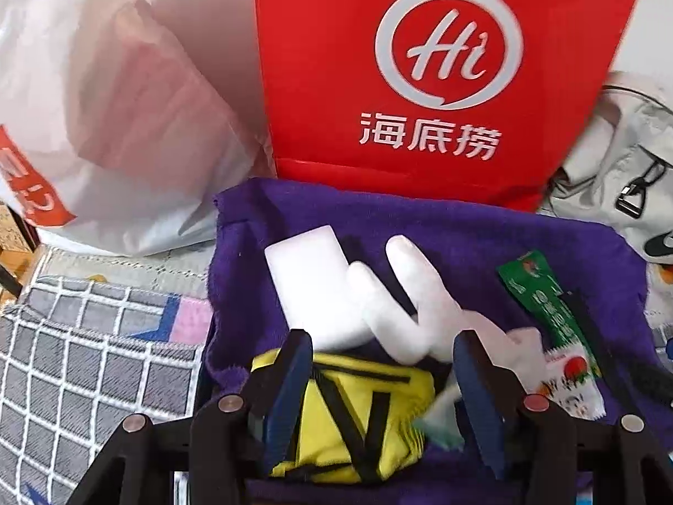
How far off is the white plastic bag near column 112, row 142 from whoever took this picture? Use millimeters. The camera is 133 mm from the white plastic bag near column 112, row 142.
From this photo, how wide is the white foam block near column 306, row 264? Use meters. That'd be about 0.043 m.
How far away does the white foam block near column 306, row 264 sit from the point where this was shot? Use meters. I'd estimate 0.215 m.
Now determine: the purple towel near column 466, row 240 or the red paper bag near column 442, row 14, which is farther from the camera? I'd go with the purple towel.
